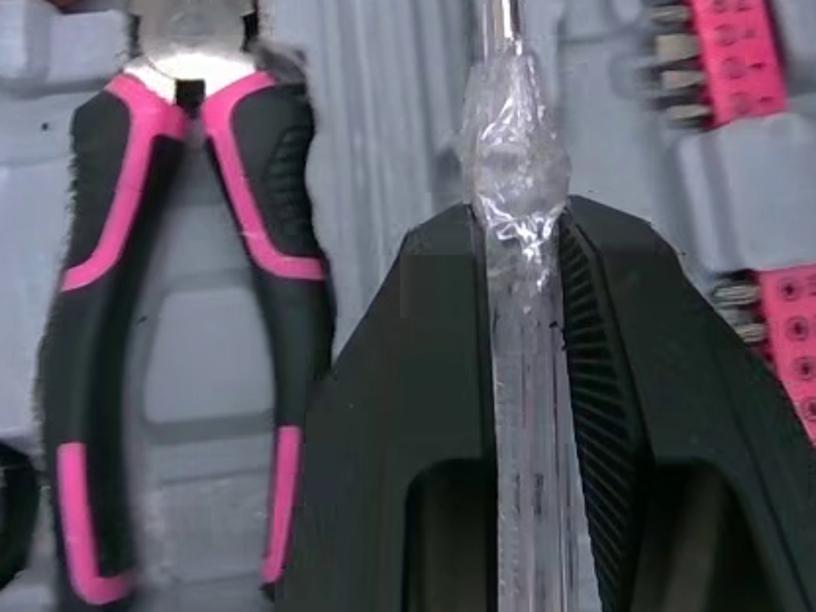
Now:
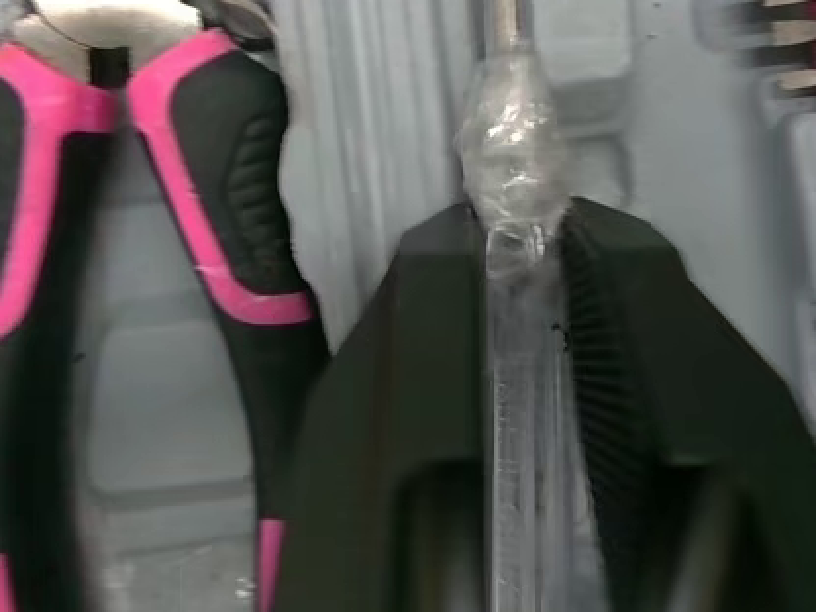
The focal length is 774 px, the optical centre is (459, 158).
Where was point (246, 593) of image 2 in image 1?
[261, 514]
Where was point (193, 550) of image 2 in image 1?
[219, 472]
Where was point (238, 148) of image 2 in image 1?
[277, 150]
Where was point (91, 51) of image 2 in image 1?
[177, 82]
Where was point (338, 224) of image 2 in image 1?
[347, 203]
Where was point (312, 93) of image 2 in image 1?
[332, 112]
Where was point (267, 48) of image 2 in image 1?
[299, 87]
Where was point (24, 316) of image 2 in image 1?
[116, 262]
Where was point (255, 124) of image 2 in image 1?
[290, 134]
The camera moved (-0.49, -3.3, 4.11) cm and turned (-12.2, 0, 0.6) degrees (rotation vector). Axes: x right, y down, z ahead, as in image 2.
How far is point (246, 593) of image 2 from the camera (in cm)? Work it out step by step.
Same point in image 1: (261, 514)
Lens distortion: small
Without the rotation = (261, 514) rotated by (12.2, 0, -0.6) degrees = (277, 331)
Disparity in y = 331 - 593 = -262 px
Pixels from centre = 331 - 158 = 173 px
Depth = (focal length * move down - pixels from centre * move ahead) / disparity = (774 * (-3.3) - 173 * 4.11) / (-262) = (-2554.2 - 711.03) / (-262) = -3265.23 / (-262) = 12.5 cm
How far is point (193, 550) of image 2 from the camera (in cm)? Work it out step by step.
Same point in image 1: (219, 472)
Lens distortion: small
Without the rotation = (219, 472) rotated by (12.2, 0, -0.6) degrees = (236, 295)
Disparity in y = 295 - 550 = -255 px
Pixels from centre = 295 - 158 = 137 px
Depth = (focal length * move down - pixels from centre * move ahead) / disparity = (774 * (-3.3) - 137 * 4.11) / (-255) = (-2554.2 - 563.07) / (-255) = -3117.27 / (-255) = 12.2 cm
